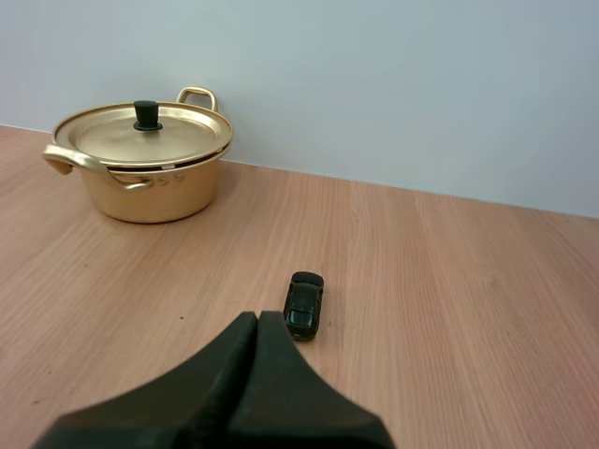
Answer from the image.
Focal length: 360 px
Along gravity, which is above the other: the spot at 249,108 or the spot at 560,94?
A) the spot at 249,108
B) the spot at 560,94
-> B
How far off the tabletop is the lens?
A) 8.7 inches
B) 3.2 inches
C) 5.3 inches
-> A
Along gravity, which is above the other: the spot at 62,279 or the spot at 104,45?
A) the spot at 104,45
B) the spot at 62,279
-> A
